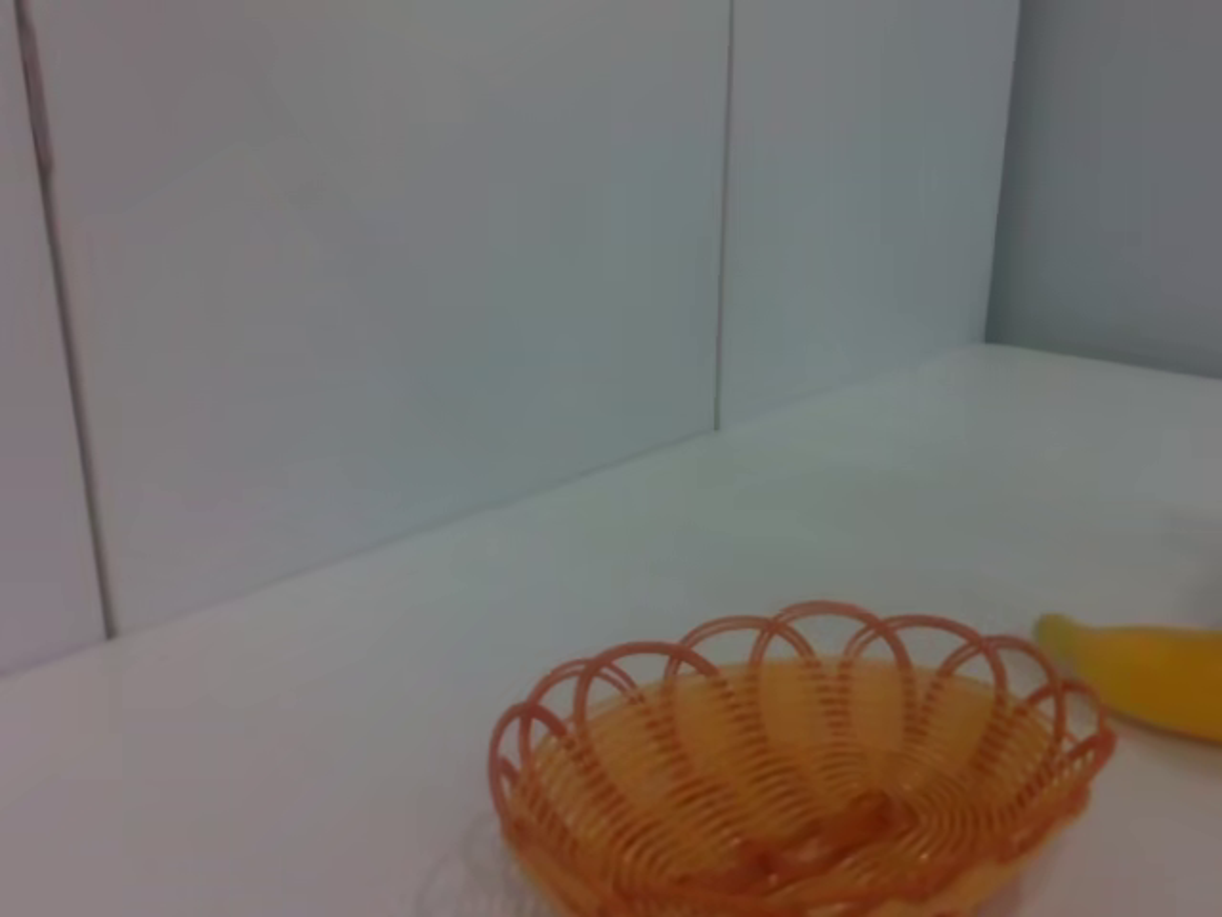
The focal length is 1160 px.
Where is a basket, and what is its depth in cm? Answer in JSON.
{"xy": [802, 772], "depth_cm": 35.2}
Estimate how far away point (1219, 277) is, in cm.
88.1
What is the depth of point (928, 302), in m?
0.912
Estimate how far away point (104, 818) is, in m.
0.356
